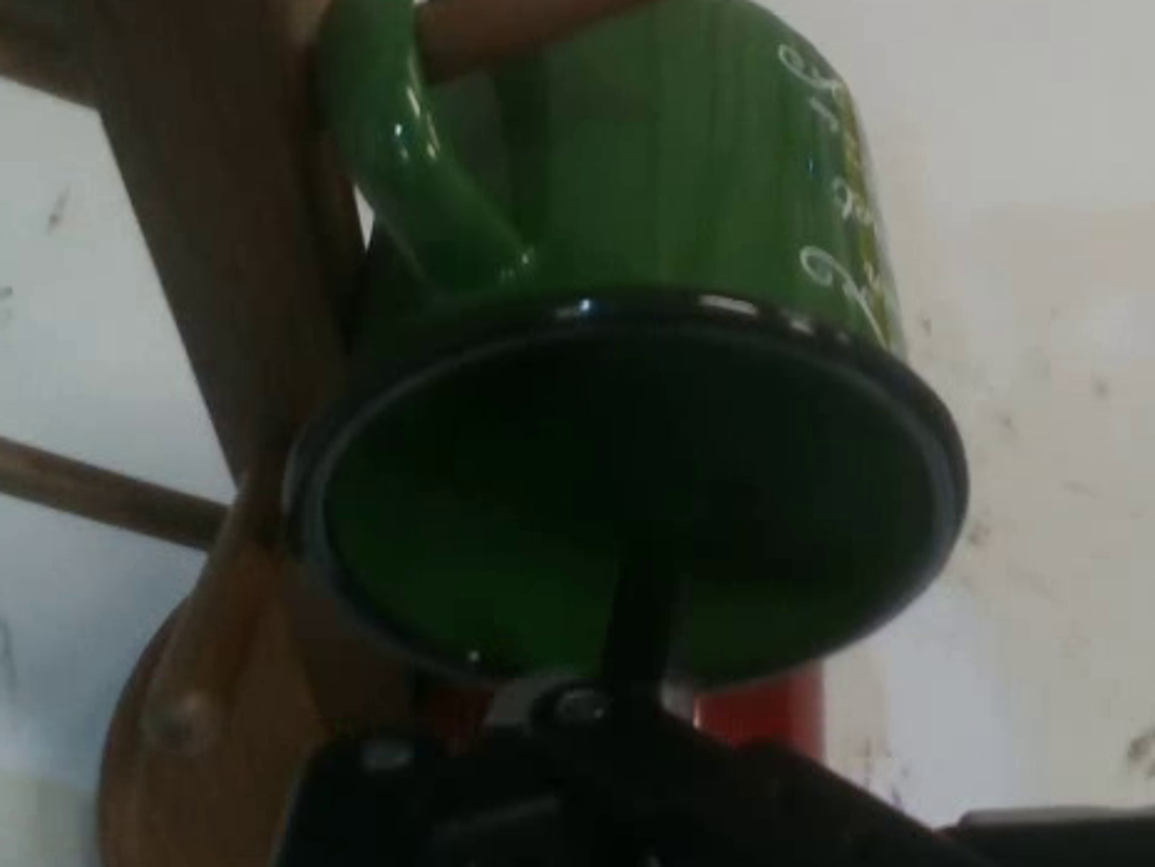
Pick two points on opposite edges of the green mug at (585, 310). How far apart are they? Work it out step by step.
Actual span ≈ 7.2 cm
Endpoints: (363, 296), (901, 331)
Span in pixels = √((901 − 363)² + (331 − 296)²) = 539 px
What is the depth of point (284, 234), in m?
0.196
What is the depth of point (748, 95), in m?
0.208
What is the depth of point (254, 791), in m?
0.381
